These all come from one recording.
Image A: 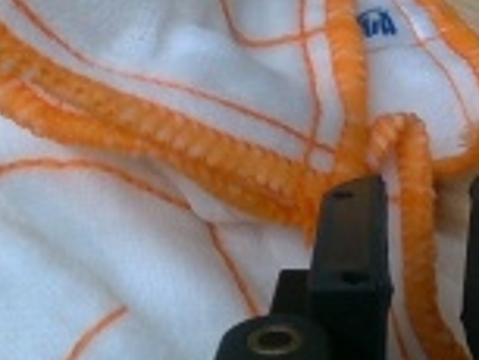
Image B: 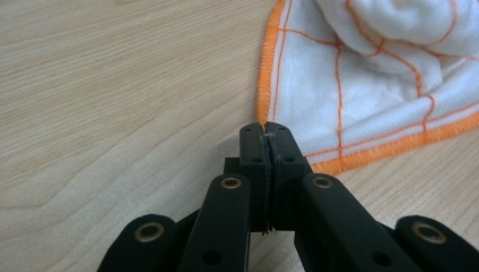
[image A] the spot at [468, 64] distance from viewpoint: 147 millimeters
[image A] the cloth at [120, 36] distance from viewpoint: 141 millimeters
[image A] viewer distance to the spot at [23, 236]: 122 millimeters
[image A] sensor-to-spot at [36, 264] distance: 117 millimeters
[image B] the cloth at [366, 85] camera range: 136 millimeters
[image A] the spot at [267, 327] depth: 73 millimeters
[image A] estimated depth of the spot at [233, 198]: 120 millimeters
